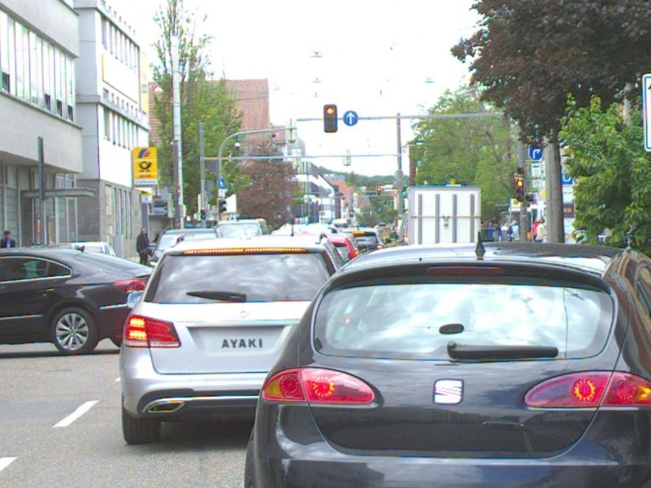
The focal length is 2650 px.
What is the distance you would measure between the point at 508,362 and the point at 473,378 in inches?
5.5

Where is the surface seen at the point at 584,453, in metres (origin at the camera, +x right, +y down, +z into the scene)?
(0.93, 0.74, 9.44)

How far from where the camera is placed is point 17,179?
76.2 meters

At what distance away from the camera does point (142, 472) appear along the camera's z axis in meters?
17.1

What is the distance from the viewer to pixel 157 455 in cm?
1834

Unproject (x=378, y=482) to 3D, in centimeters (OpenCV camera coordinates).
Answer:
(19, 84, 941)

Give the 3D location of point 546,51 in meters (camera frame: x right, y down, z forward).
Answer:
(4.92, -4.26, 58.97)

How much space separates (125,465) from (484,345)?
7.99 meters

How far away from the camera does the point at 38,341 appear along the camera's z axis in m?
35.2

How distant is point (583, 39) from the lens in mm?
47559

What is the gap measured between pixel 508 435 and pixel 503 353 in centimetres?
73

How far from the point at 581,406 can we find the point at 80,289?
84.6 feet

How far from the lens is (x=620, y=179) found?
40.7 m

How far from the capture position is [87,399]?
25681mm

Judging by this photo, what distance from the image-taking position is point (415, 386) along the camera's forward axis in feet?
31.3

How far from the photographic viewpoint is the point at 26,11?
7384 centimetres
